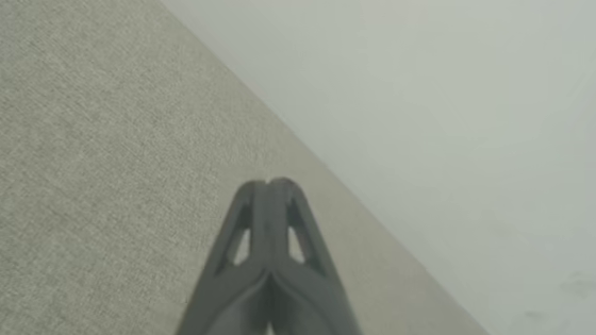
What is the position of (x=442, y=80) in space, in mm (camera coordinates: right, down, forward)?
(180, -110, 657)

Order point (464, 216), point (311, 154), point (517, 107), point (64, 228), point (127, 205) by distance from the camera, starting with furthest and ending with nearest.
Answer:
point (464, 216) → point (517, 107) → point (311, 154) → point (127, 205) → point (64, 228)

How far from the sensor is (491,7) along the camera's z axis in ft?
1.99

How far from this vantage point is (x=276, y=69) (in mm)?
650

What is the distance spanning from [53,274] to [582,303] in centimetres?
90.6

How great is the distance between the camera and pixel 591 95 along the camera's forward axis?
2.189 ft

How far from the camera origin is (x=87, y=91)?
27.4 cm

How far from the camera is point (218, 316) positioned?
0.234 ft

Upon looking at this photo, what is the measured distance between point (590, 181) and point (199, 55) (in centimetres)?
59.8

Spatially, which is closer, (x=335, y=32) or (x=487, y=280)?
(x=335, y=32)

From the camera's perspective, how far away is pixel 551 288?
86.1cm

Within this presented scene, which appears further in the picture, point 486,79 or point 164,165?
point 486,79

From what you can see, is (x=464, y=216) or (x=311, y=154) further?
(x=464, y=216)

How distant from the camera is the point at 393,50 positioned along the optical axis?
636mm

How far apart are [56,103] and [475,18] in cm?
50.7

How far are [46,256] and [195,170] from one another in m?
0.12

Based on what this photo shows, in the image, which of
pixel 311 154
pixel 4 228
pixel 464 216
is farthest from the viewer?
pixel 464 216

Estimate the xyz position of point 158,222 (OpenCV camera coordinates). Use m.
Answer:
(-0.070, 0.027, 0.261)

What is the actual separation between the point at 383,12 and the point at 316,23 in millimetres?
79

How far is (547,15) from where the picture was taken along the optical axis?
611 mm

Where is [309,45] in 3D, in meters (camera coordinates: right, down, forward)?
(0.013, -0.149, 0.633)

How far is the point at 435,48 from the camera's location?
0.63m
